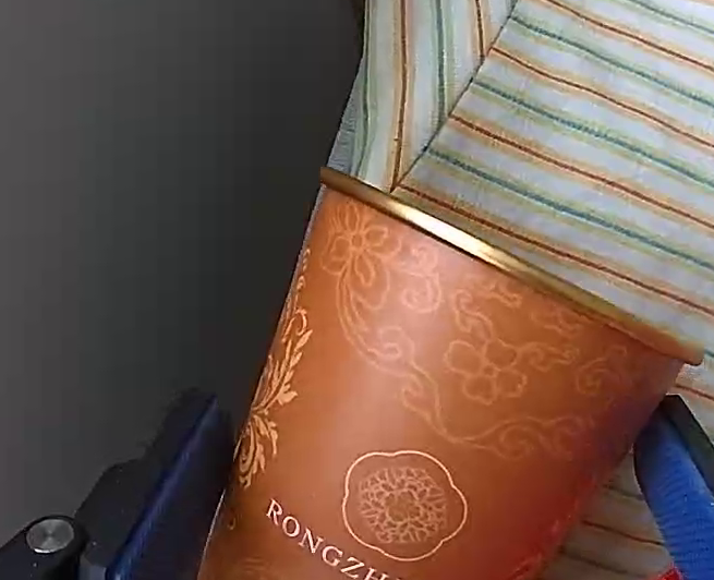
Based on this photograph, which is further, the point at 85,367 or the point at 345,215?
the point at 85,367

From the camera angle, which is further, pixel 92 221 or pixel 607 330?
pixel 92 221

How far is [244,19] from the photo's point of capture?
30.1cm

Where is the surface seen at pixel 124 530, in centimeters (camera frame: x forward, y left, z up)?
(7.9, 3.0, -3.1)

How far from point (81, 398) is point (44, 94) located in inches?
4.65

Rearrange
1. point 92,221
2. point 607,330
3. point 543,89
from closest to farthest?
1. point 607,330
2. point 543,89
3. point 92,221

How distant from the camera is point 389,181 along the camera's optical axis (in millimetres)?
138

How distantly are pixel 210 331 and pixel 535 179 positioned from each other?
25.6 centimetres

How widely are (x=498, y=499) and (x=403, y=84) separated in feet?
0.297

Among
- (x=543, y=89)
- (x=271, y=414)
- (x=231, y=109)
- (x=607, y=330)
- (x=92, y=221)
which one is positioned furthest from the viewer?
(x=231, y=109)

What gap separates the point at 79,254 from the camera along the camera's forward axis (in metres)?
0.223

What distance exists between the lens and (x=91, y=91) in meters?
0.205

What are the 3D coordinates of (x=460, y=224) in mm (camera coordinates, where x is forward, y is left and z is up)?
(136, -21, 13)

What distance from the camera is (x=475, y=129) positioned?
13.6 centimetres

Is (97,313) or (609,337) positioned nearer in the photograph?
(609,337)

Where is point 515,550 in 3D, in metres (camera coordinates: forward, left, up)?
(0.092, -0.022, -0.039)

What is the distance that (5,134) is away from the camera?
0.171m

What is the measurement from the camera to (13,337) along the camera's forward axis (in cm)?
19.6

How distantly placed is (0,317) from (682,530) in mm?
189

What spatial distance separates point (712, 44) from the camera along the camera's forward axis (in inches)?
5.07

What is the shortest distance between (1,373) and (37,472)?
4.9cm

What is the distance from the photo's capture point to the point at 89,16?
0.190 metres

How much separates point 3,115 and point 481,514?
0.531 feet
